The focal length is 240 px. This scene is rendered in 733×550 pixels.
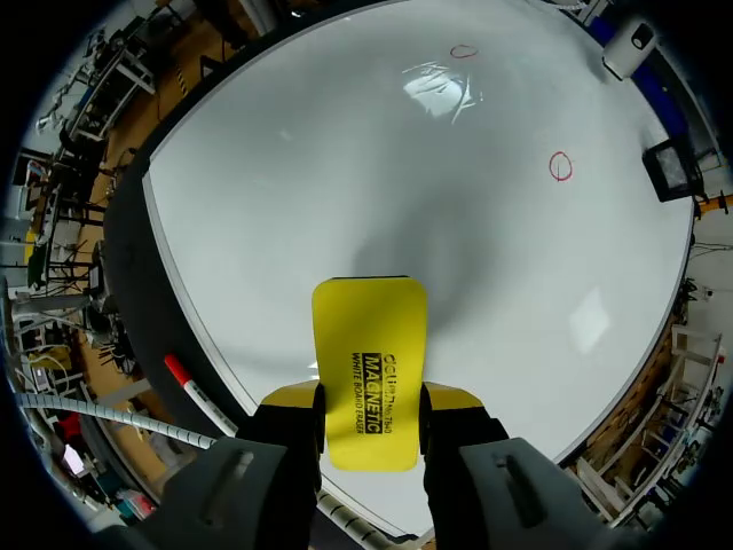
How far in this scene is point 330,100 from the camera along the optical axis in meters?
0.16

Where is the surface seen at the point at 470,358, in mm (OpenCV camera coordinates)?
(71, 56, 159)

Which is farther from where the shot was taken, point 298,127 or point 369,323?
point 298,127

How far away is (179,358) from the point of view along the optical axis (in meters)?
0.18

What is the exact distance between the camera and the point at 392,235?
0.528 feet

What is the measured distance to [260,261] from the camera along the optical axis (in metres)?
0.17

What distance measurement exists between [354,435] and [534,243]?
176 millimetres

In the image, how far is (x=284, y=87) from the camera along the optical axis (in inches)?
6.49

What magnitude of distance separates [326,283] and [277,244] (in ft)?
0.31

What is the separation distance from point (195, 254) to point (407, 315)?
7.63 inches

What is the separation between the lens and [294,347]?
0.17 meters

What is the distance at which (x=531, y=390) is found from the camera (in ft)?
0.51

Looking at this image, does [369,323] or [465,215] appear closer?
[369,323]

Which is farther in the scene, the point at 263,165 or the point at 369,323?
the point at 263,165

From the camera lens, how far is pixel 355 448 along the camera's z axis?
0.10 m

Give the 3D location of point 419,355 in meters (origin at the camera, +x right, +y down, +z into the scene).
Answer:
(0.019, 0.030, 0.090)

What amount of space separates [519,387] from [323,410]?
158 mm

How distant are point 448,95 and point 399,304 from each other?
0.19 m

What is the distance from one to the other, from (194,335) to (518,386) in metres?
0.29

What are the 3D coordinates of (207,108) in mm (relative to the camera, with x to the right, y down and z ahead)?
(-187, -195, 172)

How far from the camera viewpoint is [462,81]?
0.15m
